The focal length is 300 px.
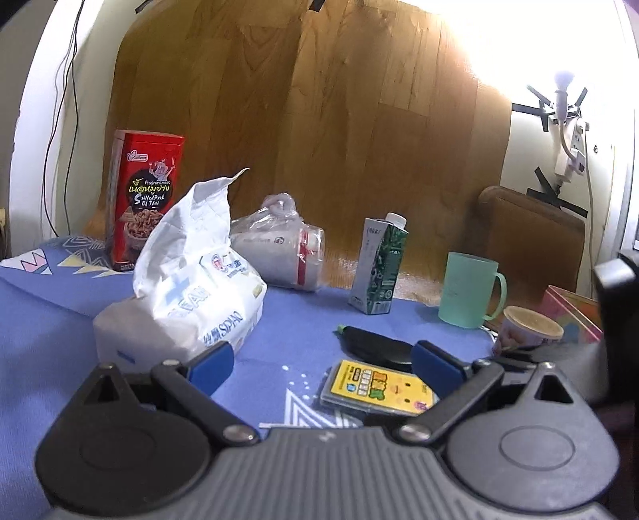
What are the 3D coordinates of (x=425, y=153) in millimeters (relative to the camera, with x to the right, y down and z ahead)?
(172, -213, 469)

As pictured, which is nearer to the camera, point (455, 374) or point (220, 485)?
point (220, 485)

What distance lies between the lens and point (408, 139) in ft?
1.512

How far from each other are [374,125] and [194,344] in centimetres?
44.3

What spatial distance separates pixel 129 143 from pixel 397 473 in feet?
1.334

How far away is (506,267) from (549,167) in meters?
0.257

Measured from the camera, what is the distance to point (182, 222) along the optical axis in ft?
0.536

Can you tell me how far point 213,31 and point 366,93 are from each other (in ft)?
0.983

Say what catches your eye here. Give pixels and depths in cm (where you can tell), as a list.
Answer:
- blue patterned cloth [48, 320]
- tissue pack [180, 296]: 17.8 cm

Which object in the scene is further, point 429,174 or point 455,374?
point 429,174

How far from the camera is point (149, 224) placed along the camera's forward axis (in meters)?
0.356

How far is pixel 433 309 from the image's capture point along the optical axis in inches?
17.55

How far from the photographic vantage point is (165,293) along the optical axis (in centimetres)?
16.5

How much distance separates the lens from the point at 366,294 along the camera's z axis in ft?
1.273

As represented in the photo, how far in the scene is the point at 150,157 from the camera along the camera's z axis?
0.314 meters

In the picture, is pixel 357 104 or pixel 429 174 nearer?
pixel 357 104

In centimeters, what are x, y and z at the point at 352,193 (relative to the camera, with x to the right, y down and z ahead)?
(4.3, -13.7, 48.8)

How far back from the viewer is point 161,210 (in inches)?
14.25
